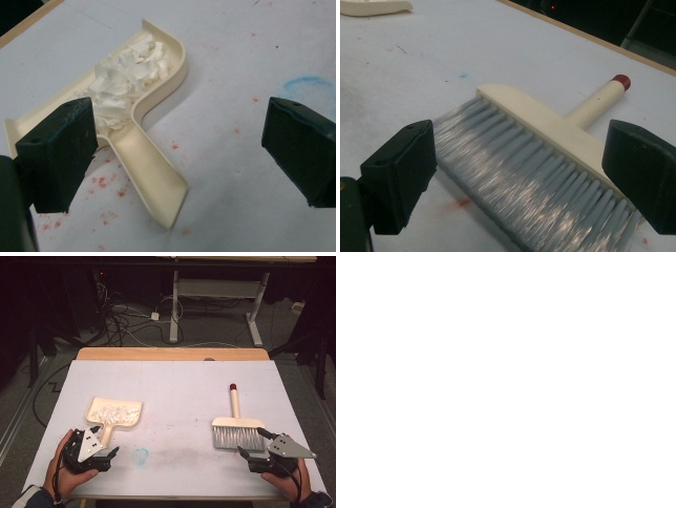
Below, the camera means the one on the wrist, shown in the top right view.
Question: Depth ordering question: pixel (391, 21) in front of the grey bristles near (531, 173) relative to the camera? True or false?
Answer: false

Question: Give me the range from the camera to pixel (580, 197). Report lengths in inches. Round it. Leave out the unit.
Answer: 6

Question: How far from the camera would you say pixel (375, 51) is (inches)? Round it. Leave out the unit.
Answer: 10

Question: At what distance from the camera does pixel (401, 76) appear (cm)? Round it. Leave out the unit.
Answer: 23

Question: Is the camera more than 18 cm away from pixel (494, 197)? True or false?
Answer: false

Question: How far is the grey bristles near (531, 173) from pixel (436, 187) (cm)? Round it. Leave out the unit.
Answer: 7

